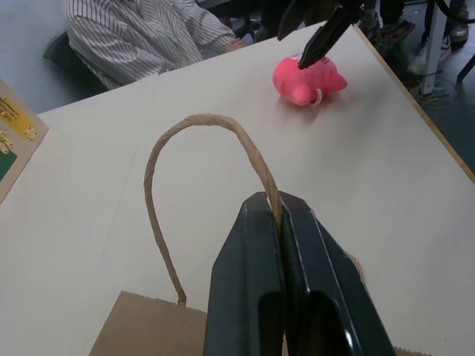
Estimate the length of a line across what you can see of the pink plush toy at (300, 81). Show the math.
Actual size ≈ 7.9 cm
Opposite edges: (280, 93), (333, 63)
Size in the image = √((333 - 280)² + (93 - 63)²) = 61 px
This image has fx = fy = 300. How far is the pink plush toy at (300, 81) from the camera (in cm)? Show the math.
Depth = focal length × actual size / size in the image = 300 × 7.9 / 61 = 38.9 cm
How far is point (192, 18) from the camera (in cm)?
100.4
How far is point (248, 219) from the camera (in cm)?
7.2
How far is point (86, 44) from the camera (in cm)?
84.8
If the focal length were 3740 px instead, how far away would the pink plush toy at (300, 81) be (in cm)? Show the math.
Depth = focal length × actual size / size in the image = 3740 × 7.9 / 61 = 484.4 cm
